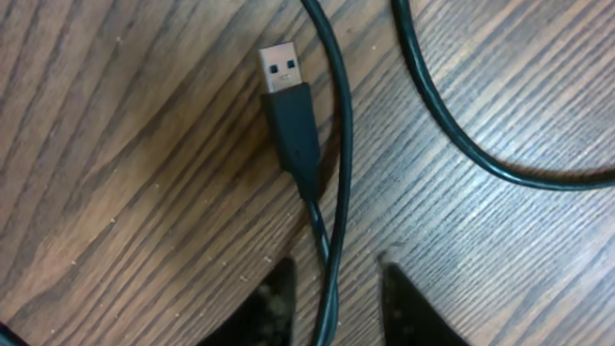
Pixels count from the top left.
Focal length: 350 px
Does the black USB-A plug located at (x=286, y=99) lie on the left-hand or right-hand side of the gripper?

left

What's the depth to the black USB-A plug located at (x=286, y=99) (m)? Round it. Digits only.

0.10

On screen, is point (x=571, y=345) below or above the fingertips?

below

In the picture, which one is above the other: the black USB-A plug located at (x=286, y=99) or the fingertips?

the black USB-A plug located at (x=286, y=99)

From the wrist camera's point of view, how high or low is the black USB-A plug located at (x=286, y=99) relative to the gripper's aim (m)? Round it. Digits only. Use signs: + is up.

0.04

